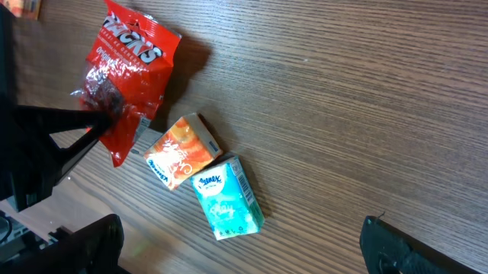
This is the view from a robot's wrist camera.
1. Looking at the small orange carton at (x=185, y=149), how wide is it in cm?
5.0 cm.
2. Before I do anything, I need to know how wide the small teal plastic-wrapped tissue packet at (x=221, y=183) is. [cm]
5.2 cm.
3. What distance is the small orange carton at (x=185, y=149) from the camera at in cm?
24.1 cm.
